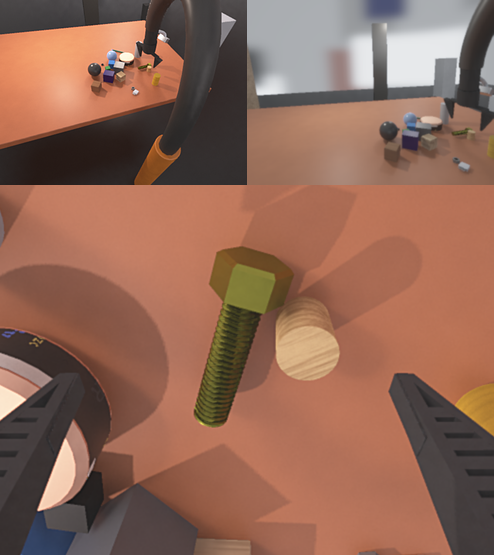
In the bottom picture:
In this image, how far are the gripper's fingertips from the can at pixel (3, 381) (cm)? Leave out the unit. 9.0
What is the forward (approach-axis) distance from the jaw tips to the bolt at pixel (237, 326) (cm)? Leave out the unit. 2.8
